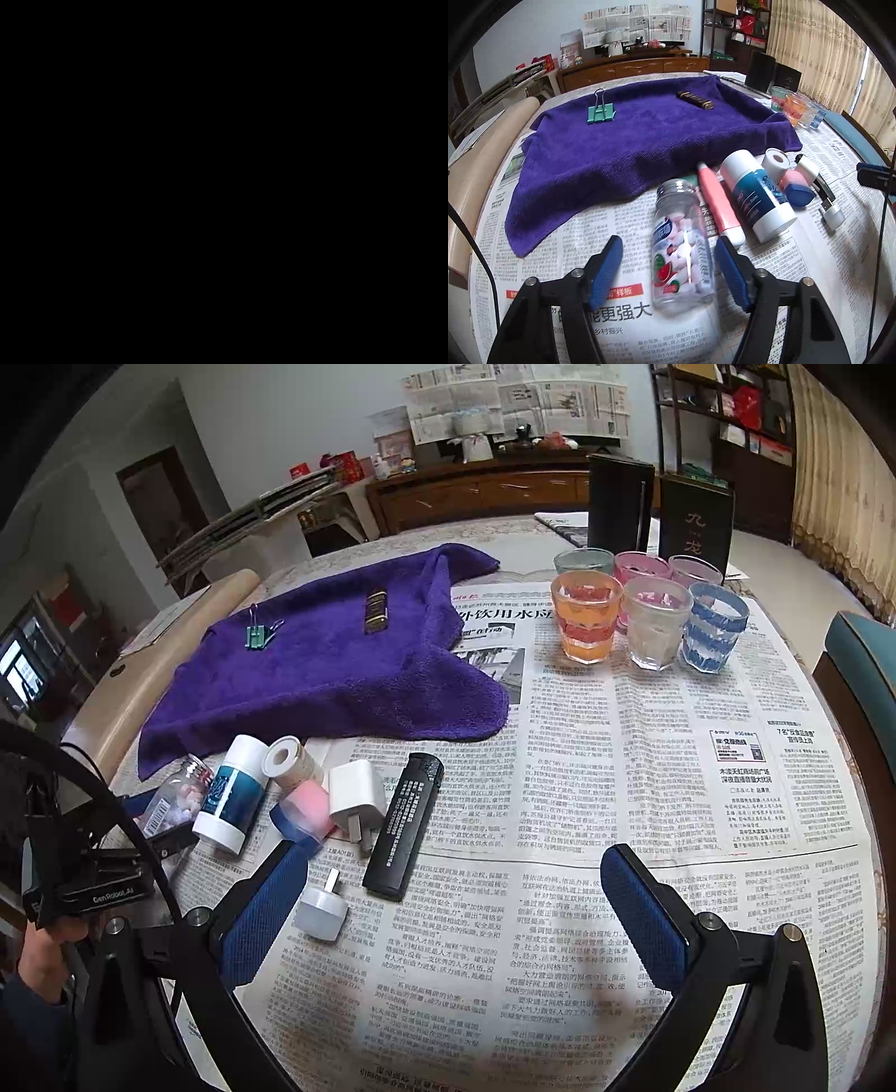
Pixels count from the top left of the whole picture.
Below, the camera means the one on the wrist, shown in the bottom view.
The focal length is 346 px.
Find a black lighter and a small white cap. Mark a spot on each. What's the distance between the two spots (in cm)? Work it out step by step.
Black lighter: at (404, 825), depth ≈ 16.7 cm
Small white cap: at (221, 832), depth ≈ 16.7 cm
Offset across the image ≈ 11.5 cm
Depth offset = 16.7 - 16.7 = 0.0 cm
Distance = sqrt(offset across the image^2 + depth offset^2) = sqrt(11.5^2 + 0.0^2) = 11.5 cm
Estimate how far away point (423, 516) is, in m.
1.758
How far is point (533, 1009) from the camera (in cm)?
11.0
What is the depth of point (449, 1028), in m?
0.111
